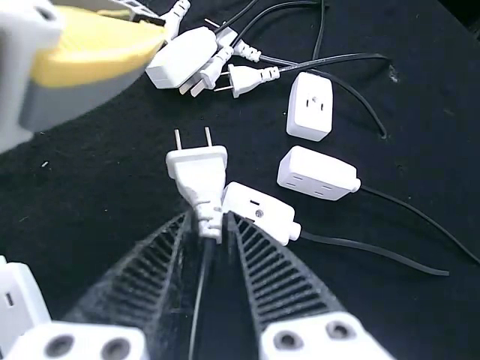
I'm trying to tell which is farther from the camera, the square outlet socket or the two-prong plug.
the square outlet socket
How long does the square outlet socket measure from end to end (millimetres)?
51 mm
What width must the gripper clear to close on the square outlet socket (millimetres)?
32 mm
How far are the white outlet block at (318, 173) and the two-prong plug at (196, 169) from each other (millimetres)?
117 mm
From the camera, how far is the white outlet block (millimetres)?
224 mm
